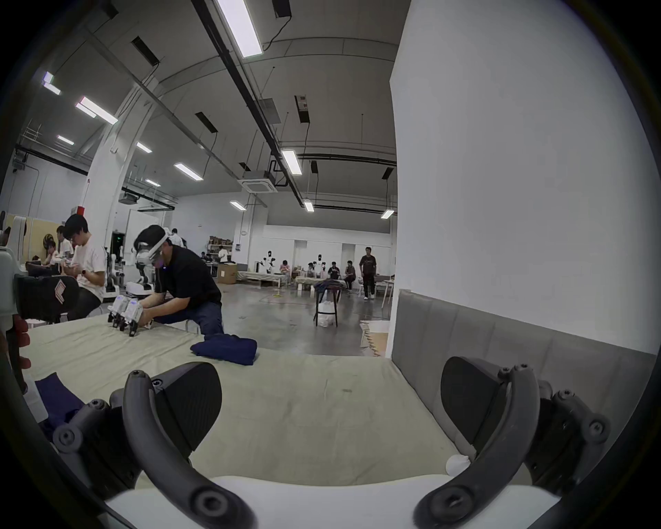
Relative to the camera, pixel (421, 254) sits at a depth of 3.4 ft.
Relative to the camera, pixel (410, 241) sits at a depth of 4.0 ft.
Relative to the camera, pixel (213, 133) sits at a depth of 16.1 ft.
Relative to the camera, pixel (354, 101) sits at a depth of 13.0 ft.
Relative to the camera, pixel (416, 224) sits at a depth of 3.7 ft.
